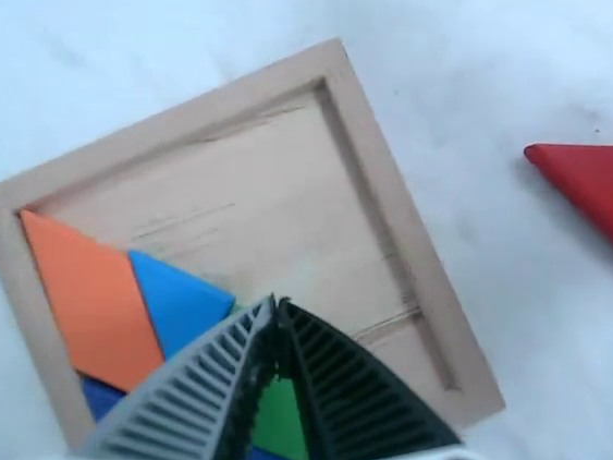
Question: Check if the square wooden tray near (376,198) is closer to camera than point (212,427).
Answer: No

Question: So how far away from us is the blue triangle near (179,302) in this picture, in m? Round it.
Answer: 0.14

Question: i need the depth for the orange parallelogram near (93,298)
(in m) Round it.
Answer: 0.14

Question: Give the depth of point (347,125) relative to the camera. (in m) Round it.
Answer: 0.15

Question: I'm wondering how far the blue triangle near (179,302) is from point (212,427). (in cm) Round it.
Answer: 6

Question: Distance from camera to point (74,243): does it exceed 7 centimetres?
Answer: Yes

